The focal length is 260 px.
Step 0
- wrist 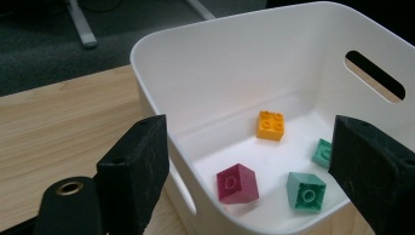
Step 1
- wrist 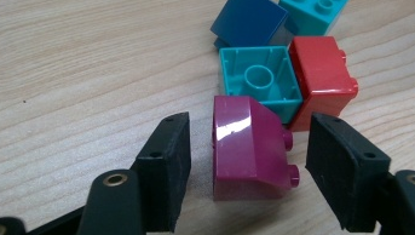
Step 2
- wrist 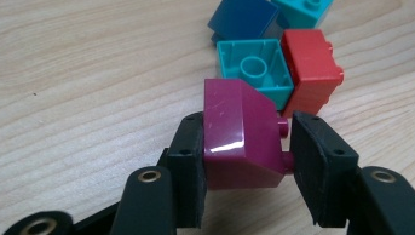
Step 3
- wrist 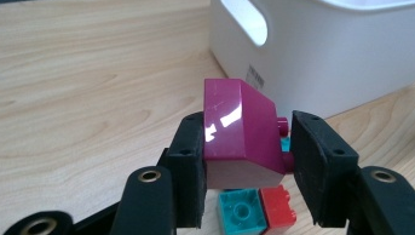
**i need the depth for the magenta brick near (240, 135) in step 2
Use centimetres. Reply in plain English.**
From where the picture was taken, the magenta brick near (240, 135) in step 2 is about 7.4 cm away.

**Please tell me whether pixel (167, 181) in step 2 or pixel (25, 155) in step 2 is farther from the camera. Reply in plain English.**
Given pixel (167, 181) in step 2 and pixel (25, 155) in step 2, the farther one from the lens is pixel (25, 155) in step 2.

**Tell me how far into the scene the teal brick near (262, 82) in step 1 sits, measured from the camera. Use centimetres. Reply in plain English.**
The estimated depth of the teal brick near (262, 82) in step 1 from the camera is 12.0 cm.

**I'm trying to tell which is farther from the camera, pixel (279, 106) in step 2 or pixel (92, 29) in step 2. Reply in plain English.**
When pixel (279, 106) in step 2 and pixel (92, 29) in step 2 are compared by camera distance, the farther is pixel (92, 29) in step 2.

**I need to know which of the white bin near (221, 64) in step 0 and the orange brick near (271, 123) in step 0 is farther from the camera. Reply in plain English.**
Given the white bin near (221, 64) in step 0 and the orange brick near (271, 123) in step 0, the farther one from the lens is the orange brick.

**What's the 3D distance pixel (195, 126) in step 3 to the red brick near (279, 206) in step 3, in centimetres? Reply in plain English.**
distance from pixel (195, 126) in step 3 to the red brick near (279, 206) in step 3 is roughly 13.4 cm

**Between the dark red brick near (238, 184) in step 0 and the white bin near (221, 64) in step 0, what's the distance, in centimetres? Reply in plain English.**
Straight-line distance, the dark red brick near (238, 184) in step 0 to the white bin near (221, 64) in step 0: 12.6 cm.

